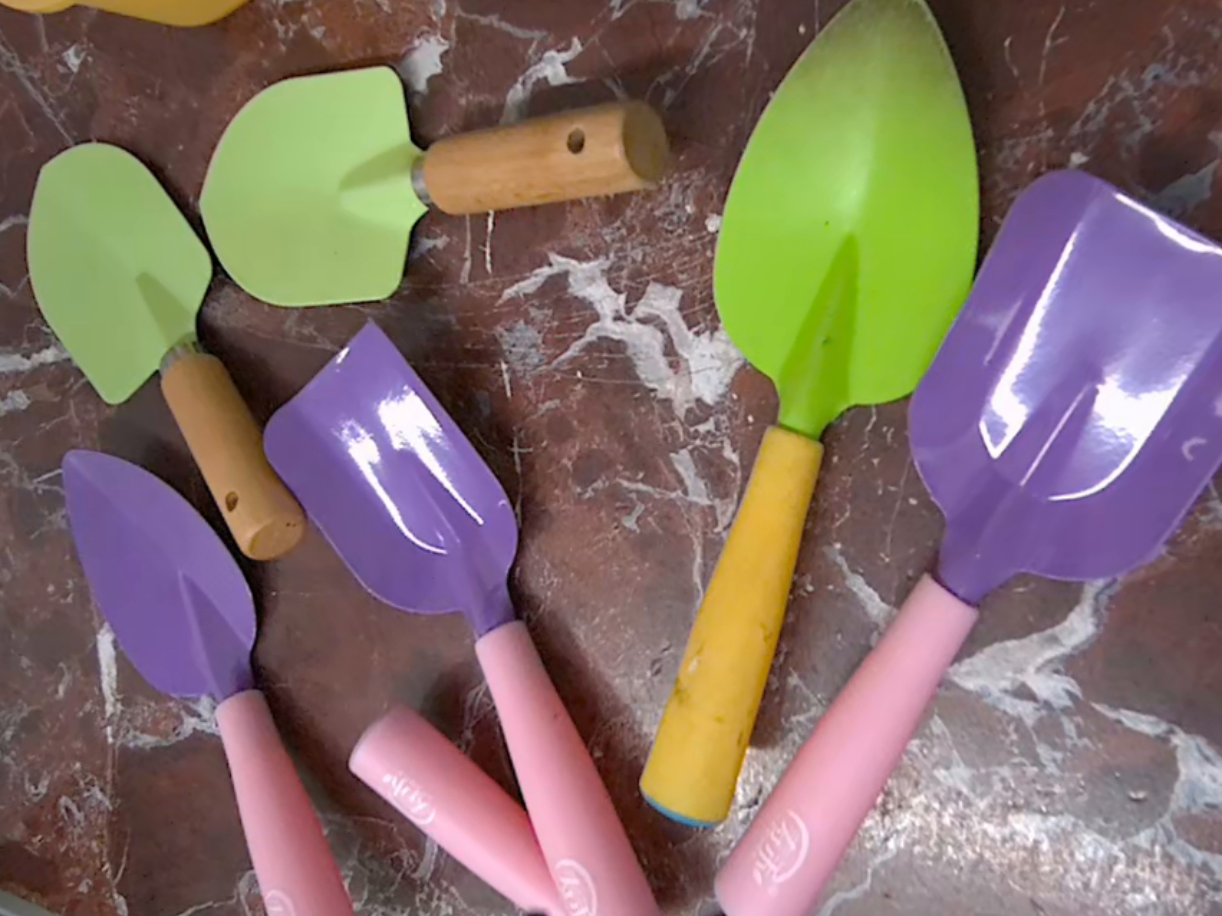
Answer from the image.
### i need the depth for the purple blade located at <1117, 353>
Close to 23.0 cm.

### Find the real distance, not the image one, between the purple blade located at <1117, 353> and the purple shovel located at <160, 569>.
Close to 34.9 cm.

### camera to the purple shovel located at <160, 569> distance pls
Looks like 37.5 cm.

